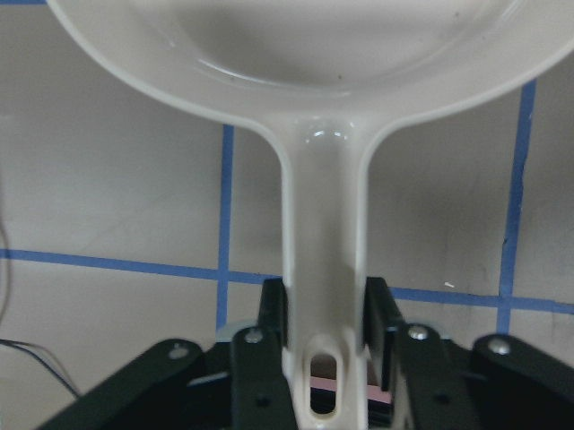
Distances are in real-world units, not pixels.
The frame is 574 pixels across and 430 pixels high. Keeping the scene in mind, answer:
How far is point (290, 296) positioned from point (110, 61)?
0.342ft

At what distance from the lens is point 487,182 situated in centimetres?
36.0

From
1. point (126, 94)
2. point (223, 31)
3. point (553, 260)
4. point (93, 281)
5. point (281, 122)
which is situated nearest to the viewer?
point (281, 122)

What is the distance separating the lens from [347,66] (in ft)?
0.612

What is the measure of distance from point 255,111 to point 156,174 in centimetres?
28.0

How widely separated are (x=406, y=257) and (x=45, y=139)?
380mm

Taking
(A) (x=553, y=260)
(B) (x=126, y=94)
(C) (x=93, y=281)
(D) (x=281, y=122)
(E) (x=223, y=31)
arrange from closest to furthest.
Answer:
1. (D) (x=281, y=122)
2. (E) (x=223, y=31)
3. (A) (x=553, y=260)
4. (B) (x=126, y=94)
5. (C) (x=93, y=281)

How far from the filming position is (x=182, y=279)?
16.31 inches

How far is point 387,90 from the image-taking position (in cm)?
17.6

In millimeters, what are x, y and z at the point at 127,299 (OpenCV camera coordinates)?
(-171, 88, 430)

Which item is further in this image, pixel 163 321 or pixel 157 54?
pixel 163 321

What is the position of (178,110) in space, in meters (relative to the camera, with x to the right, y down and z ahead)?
(-0.111, -0.098, 0.400)

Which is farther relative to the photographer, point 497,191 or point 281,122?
point 497,191

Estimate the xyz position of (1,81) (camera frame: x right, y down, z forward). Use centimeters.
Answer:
(-30.5, -13.8, 43.3)

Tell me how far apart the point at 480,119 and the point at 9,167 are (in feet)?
1.542

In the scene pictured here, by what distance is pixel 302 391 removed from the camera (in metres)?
0.163

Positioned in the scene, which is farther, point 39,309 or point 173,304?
point 39,309

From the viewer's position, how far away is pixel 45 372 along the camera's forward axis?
1.514 feet

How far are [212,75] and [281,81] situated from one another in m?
0.031

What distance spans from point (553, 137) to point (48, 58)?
47.6cm

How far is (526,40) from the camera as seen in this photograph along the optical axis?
155 millimetres

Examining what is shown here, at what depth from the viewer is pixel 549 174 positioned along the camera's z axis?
0.350 m

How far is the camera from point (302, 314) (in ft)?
0.523
